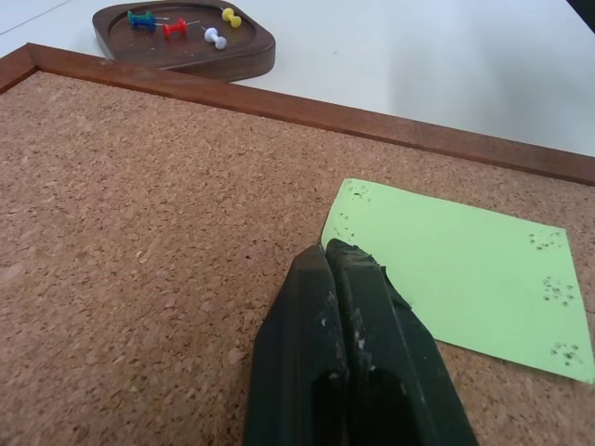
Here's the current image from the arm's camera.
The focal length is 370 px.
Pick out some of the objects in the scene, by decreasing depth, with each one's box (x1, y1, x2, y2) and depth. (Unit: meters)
1. yellow push pin: [221, 7, 242, 28]; 0.225 m
2. green push pin: [127, 11, 153, 24]; 0.211 m
3. blue push pin: [127, 11, 156, 32]; 0.210 m
4. red push pin: [163, 18, 187, 37]; 0.209 m
5. white push pin: [205, 28, 227, 50]; 0.203 m
6. brown wooden tray: [93, 0, 275, 81]; 0.198 m
7. green paper: [322, 179, 595, 384]; 0.108 m
8. cork board: [0, 72, 595, 445]; 0.108 m

